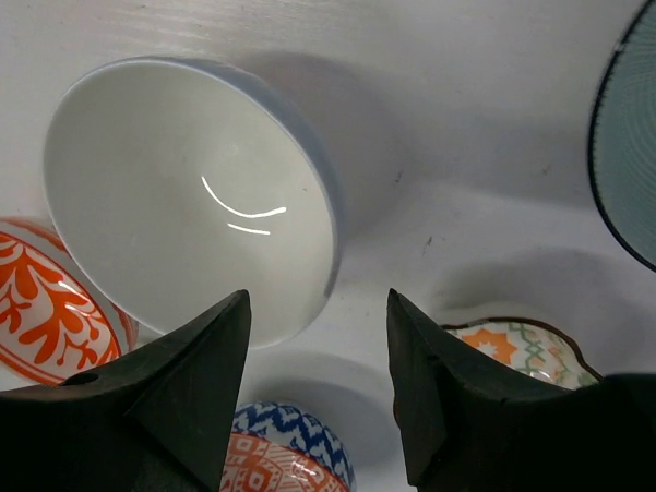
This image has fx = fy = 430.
Input: Camera-to-point at [278, 352] range? Roughly is fine.
Output: roughly 27 centimetres
Input: What's the camera depth reading for the point at [109, 450]? Roughly is fine.
Output: roughly 6 centimetres
Input: Work out which of the point at [14, 319] and the point at [346, 174] is closer to the camera.
Output: the point at [346, 174]
